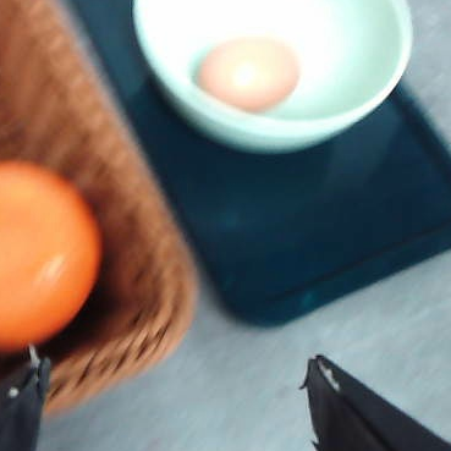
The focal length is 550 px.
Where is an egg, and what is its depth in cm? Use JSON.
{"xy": [249, 73], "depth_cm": 32.7}
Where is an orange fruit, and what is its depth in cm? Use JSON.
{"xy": [0, 248], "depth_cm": 21.0}
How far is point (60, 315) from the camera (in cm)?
21.8
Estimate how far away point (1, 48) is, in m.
0.293
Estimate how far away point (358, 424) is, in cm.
9.7
